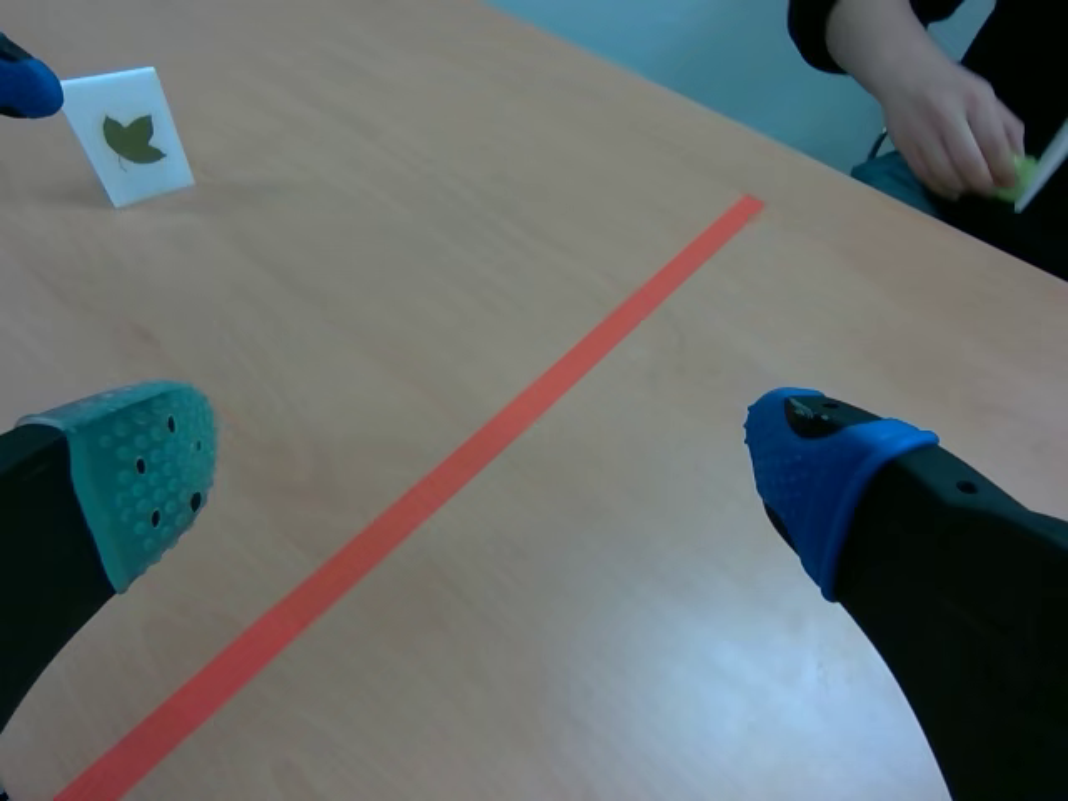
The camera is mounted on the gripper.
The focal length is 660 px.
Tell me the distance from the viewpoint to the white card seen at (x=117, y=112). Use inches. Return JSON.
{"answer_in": 17.3}
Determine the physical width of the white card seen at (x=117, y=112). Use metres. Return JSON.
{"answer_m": 0.061}
